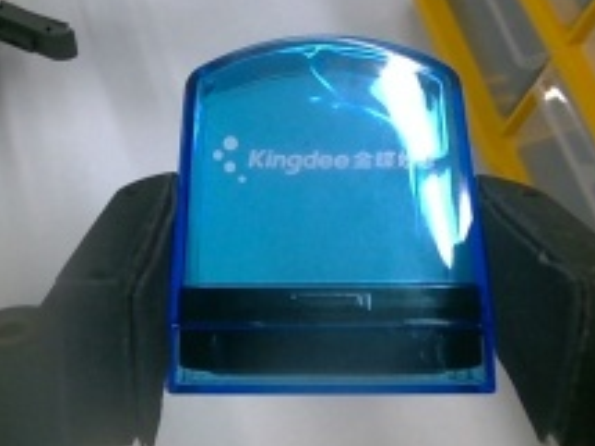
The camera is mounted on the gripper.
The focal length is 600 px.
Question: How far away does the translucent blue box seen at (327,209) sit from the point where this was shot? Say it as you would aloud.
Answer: nine centimetres

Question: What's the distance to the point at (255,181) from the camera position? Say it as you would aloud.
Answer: nine centimetres

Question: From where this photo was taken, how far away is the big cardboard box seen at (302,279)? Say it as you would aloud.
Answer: big cardboard box not found

